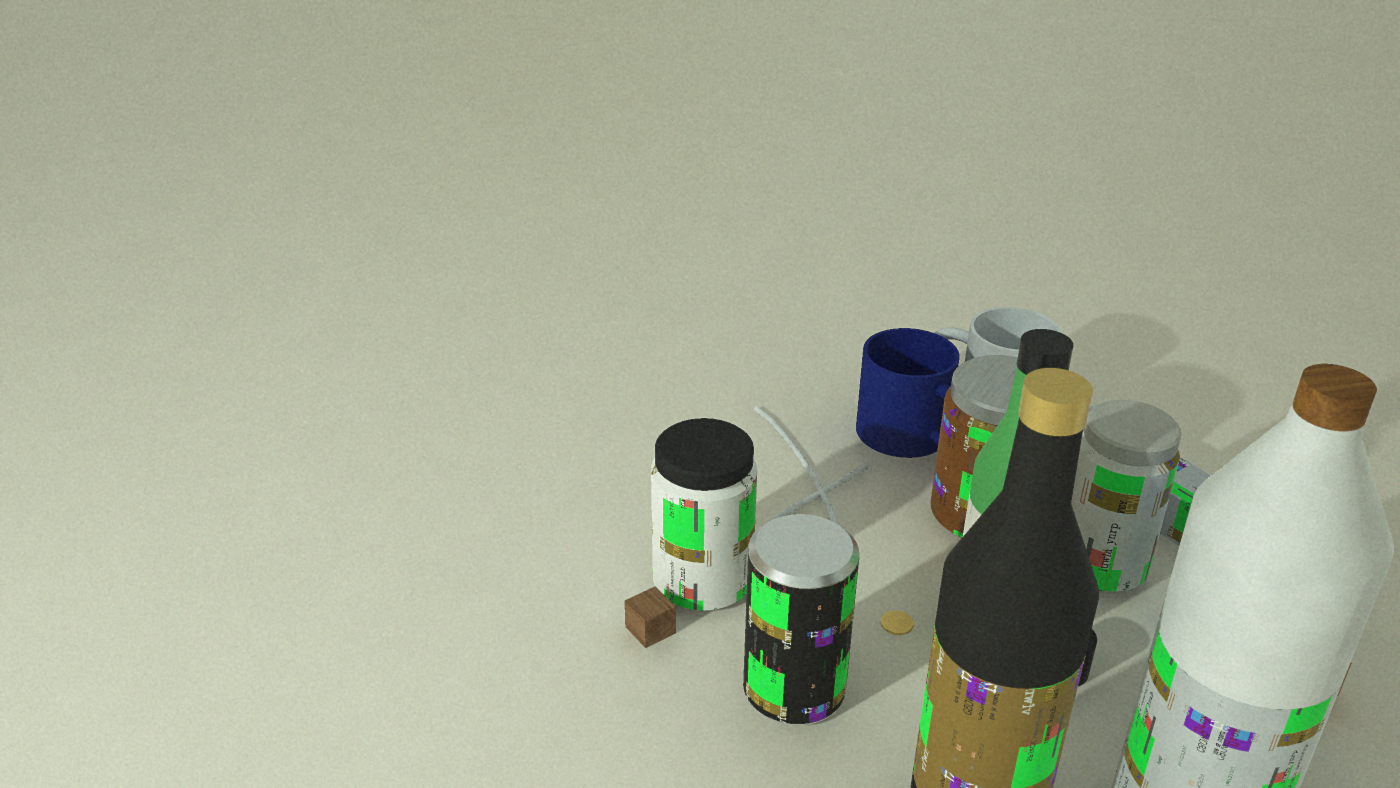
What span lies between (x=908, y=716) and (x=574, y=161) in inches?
36.86

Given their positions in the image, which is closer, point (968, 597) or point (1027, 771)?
point (968, 597)

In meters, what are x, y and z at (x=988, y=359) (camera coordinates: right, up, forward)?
(0.212, 0.025, 0.918)

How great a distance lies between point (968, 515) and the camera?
0.795 meters

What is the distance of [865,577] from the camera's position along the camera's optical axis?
35.39 inches

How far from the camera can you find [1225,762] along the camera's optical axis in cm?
61.7

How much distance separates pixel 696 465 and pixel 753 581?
0.331 ft

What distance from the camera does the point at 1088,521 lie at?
0.859 m

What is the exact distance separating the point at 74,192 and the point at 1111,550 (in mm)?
1215

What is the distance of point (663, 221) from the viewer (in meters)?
1.393

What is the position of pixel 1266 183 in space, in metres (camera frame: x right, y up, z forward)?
(0.678, 0.252, 1.494)

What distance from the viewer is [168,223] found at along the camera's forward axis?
4.527 feet

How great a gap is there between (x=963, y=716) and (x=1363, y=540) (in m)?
0.204

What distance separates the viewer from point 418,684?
2.654 ft

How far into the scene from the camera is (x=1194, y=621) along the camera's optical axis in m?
0.597

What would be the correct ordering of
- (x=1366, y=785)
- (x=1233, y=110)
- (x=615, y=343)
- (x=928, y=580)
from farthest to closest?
(x=1233, y=110) > (x=615, y=343) > (x=928, y=580) > (x=1366, y=785)

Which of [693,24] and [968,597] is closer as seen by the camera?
[968,597]

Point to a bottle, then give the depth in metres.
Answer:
(1014, 612), 0.588 metres
